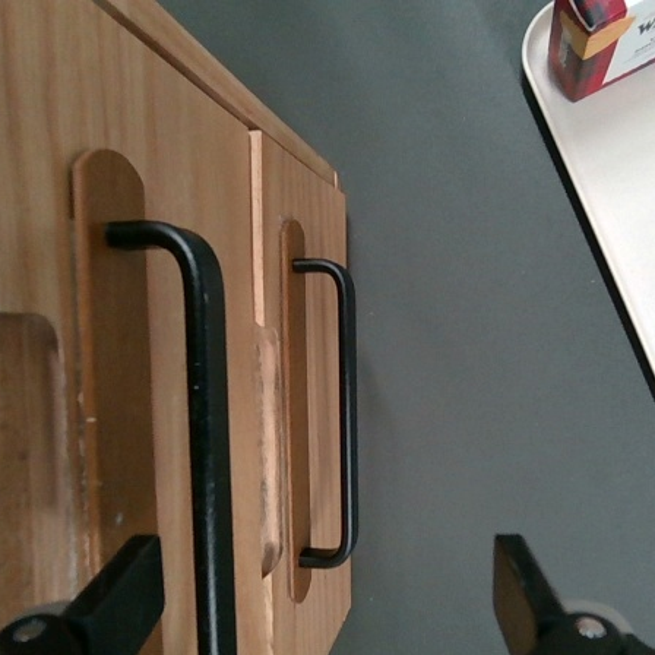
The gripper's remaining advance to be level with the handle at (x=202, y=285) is 0.4 in.
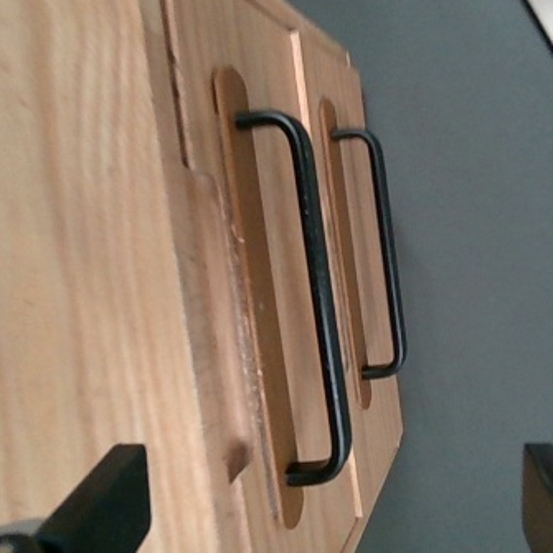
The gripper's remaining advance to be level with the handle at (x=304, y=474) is 4.8 in.
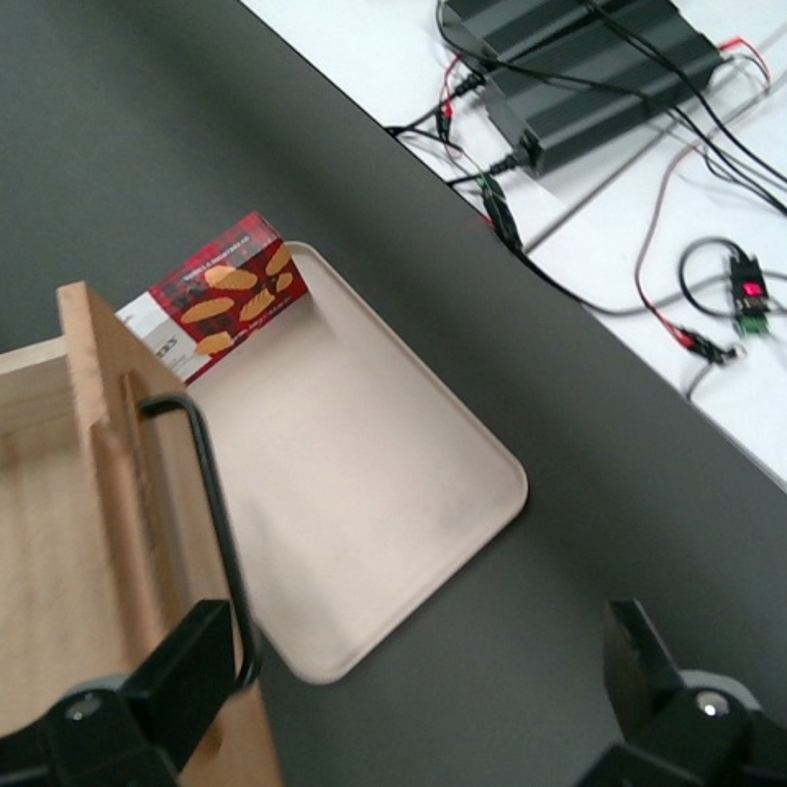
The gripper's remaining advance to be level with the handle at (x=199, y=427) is 6.2 in.
